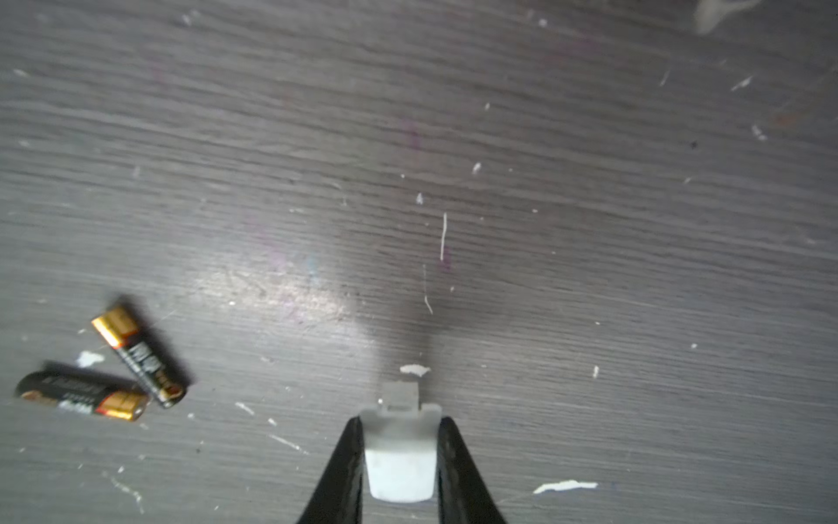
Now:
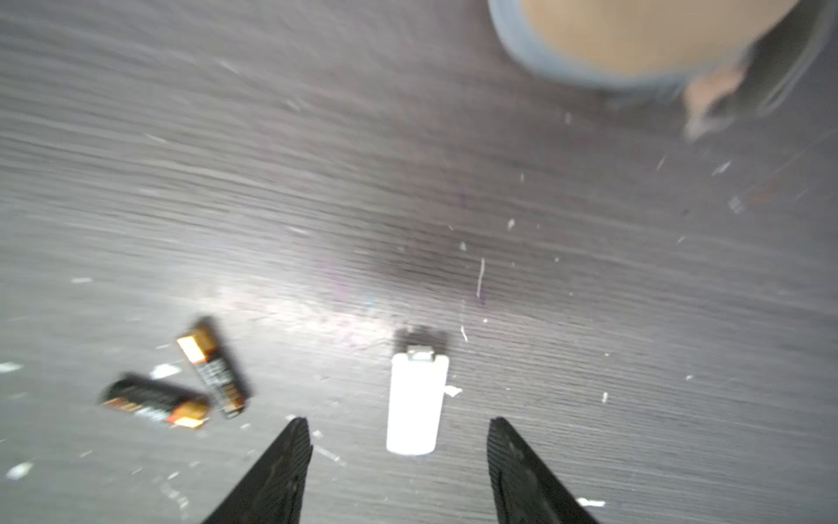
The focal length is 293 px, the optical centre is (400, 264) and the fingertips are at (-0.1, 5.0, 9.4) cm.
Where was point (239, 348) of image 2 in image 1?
[169, 329]
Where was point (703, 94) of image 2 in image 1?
out of view
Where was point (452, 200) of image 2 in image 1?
[402, 139]
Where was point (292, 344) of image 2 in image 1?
[229, 324]
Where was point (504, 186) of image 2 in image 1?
[465, 118]
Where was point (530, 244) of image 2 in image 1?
[501, 193]
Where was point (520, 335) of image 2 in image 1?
[494, 304]
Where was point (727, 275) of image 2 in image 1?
[744, 222]
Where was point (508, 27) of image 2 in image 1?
out of view
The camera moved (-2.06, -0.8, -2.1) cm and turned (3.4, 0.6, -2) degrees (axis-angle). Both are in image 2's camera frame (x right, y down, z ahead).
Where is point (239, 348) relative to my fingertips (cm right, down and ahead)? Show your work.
In image 1: (169, 329)
Lens distortion: small
Without the rotation = (169, 329) rotated by (-3.4, -0.6, 2) degrees = (158, 340)
Shift in x = 158 - 239 = -81 px
Pixels from centre = 158 - 400 = -242 px
Depth = (focal length * move right - pixels from centre * move ahead) / shift = (293 * (-2.06) - (-242) * (-2.1)) / (-81) = (-603.58 - 508.2) / (-81) = -1111.78 / (-81) = 13.7 cm
Right of the camera: about -7.5 cm
Down from the camera: about 3.6 cm
Offset = (right, down, depth) - fingertips = (-7.5, 3.6, 13.7) - (-0.1, 5.0, 9.4) = (-7.4, -1.4, 4.3) cm
Between the fingers? no
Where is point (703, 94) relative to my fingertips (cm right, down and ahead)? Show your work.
In image 1: out of view, so can't triangulate
Depth by eye: about 8.8 cm
Right of the camera: about 9.1 cm
Down from the camera: about -4.8 cm
Offset = (right, down, depth) - fingertips = (9.1, -4.8, 8.8) - (-0.1, 5.0, 9.4) = (9.2, -9.8, -0.6) cm
Between the fingers? no
